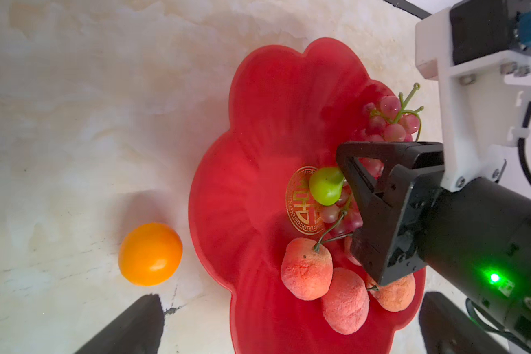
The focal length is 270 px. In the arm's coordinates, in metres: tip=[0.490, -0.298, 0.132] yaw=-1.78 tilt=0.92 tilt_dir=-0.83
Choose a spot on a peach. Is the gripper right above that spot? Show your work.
Peach: at (305, 269)
Where the gripper would land: (182, 272)
Error right in the picture ≈ 0.078 m
Error up in the picture ≈ -0.002 m
Picture right, in the arm's axes = (cos(yaw), sin(yaw)) = (cos(-1.78), sin(-1.78)) = (-0.208, -0.978)
Picture up, in the arm's axes = (-sin(yaw), cos(yaw)) = (0.978, -0.208)
Move = error right × picture right + error up × picture up = 0.078 × (-0.208, -0.978) + (-0.002) × (0.978, -0.208) = (-0.018, -0.076) m
Target = tip + move = (0.490, -0.298) + (-0.018, -0.076) = (0.472, -0.374) m
Length of the move = √((-0.018)² + (-0.076)²) = 0.078 m
Lined up (within 0.02 m)? 0.078 ≥ 0.02, so no
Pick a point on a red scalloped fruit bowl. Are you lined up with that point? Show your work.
Red scalloped fruit bowl: at (299, 96)
Where the gripper would land: (182, 272)
Error right in the picture ≈ 0.084 m
Error up in the picture ≈ 0.132 m
Picture right, in the arm's axes = (cos(yaw), sin(yaw)) = (cos(-1.78), sin(-1.78)) = (-0.208, -0.978)
Picture up, in the arm's axes = (-sin(yaw), cos(yaw)) = (0.978, -0.208)
Move = error right × picture right + error up × picture up = 0.084 × (-0.208, -0.978) + 0.132 × (0.978, -0.208) = (0.112, -0.110) m
Target = tip + move = (0.490, -0.298) + (0.112, -0.110) = (0.602, -0.408) m
Length of the move = √(0.112² + (-0.110)²) = 0.157 m
Lined up (within 0.02 m)? 0.157 ≥ 0.02, so no
